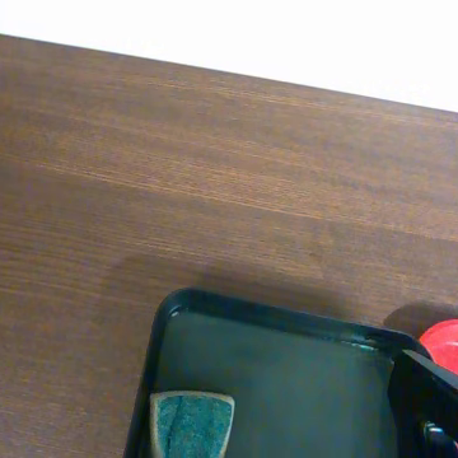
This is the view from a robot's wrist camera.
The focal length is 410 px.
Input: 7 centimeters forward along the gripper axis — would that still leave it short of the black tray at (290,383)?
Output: Yes.
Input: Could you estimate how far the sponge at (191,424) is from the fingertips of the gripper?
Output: Something like 18.5 centimeters.
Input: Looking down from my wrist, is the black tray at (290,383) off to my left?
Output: No.
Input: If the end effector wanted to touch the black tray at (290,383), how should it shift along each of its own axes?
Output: It's 7.3 centimeters right, 15.7 centimeters down and 14.6 centimeters forward in the gripper's frame.
